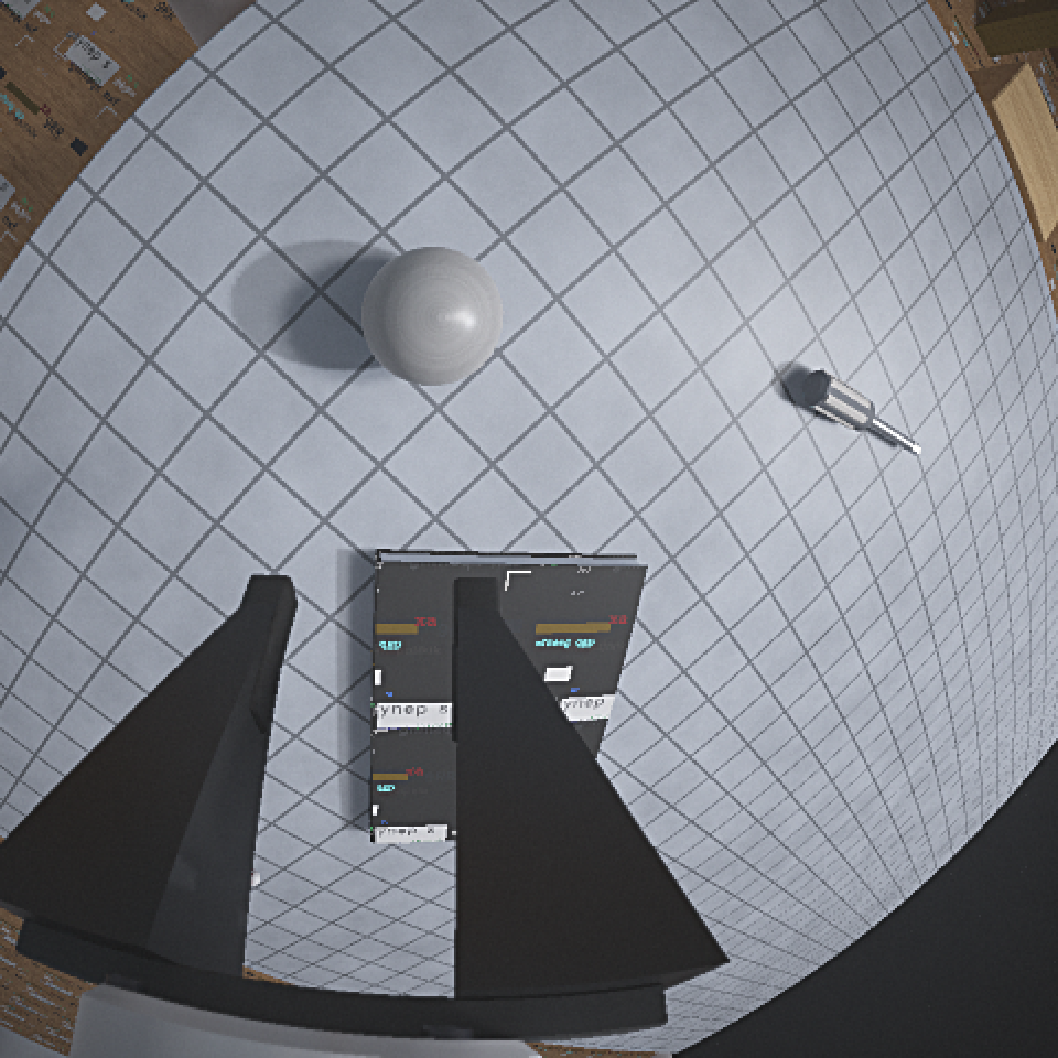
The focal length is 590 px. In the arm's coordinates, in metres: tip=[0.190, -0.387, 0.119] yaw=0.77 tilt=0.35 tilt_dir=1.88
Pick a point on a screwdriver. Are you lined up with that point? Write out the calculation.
Screwdriver: pixel (849, 408)
Spot straight below the gripper: (366, 430)
Offset right in the picture ≈ 0.261 m
Offset up in the picture ≈ 0.018 m
Picture right, in the arm's axes = (cos(yaw), sin(yaw)) = (cos(0.77), sin(0.77)) = (0.718, 0.696)
Picture up, in the arm's axes = (-sin(yaw), cos(yaw)) = (-0.696, 0.718)
Move = offset right × picture right + offset up × picture up = 0.261 × (0.718, 0.696) + 0.018 × (-0.696, 0.718) = (0.175, 0.195) m
Goal = tip + move = (0.190, -0.387) + (0.175, 0.195) = (0.365, -0.192) m
Distance to move = √(0.175² + 0.195²) = 0.262 m
Lined up (within 0.02 m)? 0.262 ≥ 0.02, so no
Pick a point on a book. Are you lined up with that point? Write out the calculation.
Book: pixel (413, 664)
Spot straight below the gripper: (366, 430)
Offset right in the picture ≈ 0.017 m
Offset up in the picture ≈ -0.119 m
Picture right, in the arm's axes = (cos(yaw), sin(yaw)) = (cos(0.77), sin(0.77)) = (0.718, 0.696)
Picture up, in the arm's axes = (-sin(yaw), cos(yaw)) = (-0.696, 0.718)
Move = offset right × picture right + offset up × picture up = 0.017 × (0.718, 0.696) + (-0.119) × (-0.696, 0.718) = (0.095, -0.074) m
Goal = tip + move = (0.190, -0.387) + (0.095, -0.074) = (0.285, -0.461) m
Distance to move = √(0.095² + (-0.074)²) = 0.120 m
Lined up (within 0.02 m)? 0.120 ≥ 0.02, so no
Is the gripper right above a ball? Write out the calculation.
Ball: pixel (433, 316)
Spot straight below the gripper: (366, 430)
Offset right in the picture ≈ 0.025 m
Offset up in the picture ≈ 0.053 m
Picture right, in the arm's axes = (cos(yaw), sin(yaw)) = (cos(0.77), sin(0.77)) = (0.718, 0.696)
Picture up, in the arm's axes = (-sin(yaw), cos(yaw)) = (-0.696, 0.718)
Move = offset right × picture right + offset up × picture up = 0.025 × (0.718, 0.696) + 0.053 × (-0.696, 0.718) = (-0.019, 0.055) m
Goal = tip + move = (0.190, -0.387) + (-0.019, 0.055) = (0.171, -0.332) m
Distance to move = √((-0.019)² + 0.055²) = 0.058 m
Lined up (within 0.02 m)? 0.058 ≥ 0.02, so no
